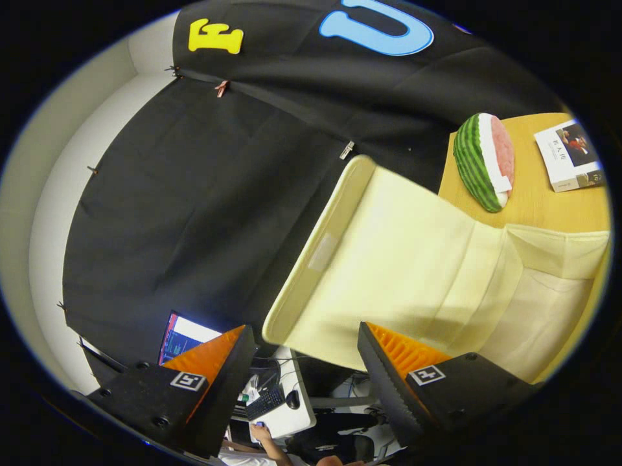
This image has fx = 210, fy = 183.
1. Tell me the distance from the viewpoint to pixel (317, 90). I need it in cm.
~69 centimetres
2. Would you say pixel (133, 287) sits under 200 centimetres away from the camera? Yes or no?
Yes
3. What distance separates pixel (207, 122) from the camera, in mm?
~811 millimetres
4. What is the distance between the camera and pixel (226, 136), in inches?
~33 inches
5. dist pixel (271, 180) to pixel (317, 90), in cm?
~49 centimetres
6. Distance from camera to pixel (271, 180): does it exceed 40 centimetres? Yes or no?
Yes
